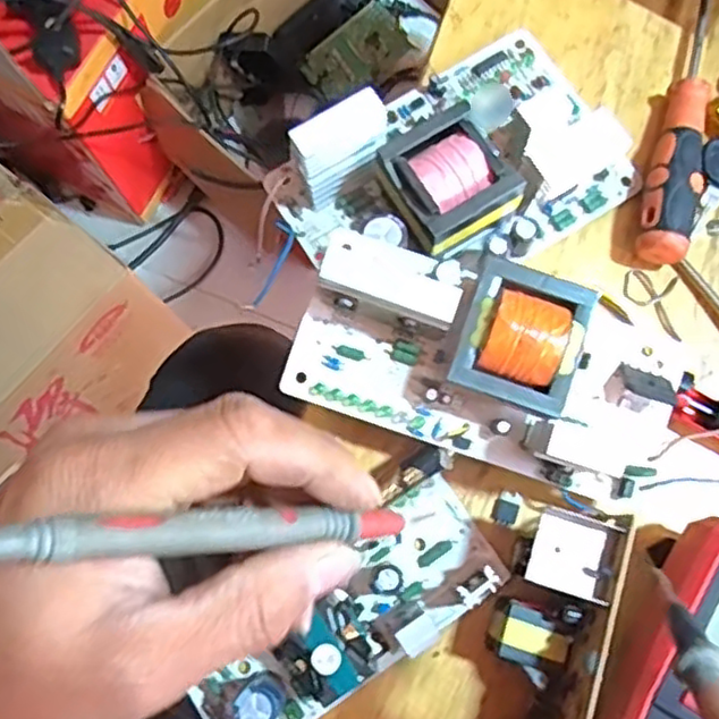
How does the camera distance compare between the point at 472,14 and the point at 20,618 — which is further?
the point at 472,14

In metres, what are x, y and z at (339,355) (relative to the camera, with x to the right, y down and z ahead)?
(-0.009, -0.002, 0.330)

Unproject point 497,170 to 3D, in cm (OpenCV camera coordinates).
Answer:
(6.3, -8.6, 34.3)

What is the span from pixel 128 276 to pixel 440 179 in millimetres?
403

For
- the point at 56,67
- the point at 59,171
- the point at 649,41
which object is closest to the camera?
the point at 649,41

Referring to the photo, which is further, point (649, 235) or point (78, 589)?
point (649, 235)

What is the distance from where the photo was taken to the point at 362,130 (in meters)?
0.346

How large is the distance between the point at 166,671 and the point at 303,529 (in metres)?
0.050

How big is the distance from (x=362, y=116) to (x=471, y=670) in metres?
0.255

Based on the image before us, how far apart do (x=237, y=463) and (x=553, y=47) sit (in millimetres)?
322

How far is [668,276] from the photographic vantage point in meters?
0.375

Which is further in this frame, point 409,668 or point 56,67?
point 56,67

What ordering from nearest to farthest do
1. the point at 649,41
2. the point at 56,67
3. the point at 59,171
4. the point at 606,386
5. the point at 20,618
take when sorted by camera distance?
1. the point at 20,618
2. the point at 606,386
3. the point at 649,41
4. the point at 56,67
5. the point at 59,171

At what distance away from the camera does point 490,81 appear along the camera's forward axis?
0.395 metres

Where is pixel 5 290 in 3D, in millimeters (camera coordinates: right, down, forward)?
(-290, -56, 614)

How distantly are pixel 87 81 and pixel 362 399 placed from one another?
22.64 inches

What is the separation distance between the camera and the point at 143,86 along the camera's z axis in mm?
833

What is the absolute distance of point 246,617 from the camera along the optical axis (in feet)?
0.639

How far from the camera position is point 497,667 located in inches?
13.22

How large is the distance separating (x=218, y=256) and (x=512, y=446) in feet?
2.364

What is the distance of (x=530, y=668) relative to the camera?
11.96 inches

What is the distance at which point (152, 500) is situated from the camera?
0.188 meters

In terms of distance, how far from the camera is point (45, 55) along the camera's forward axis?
706 mm
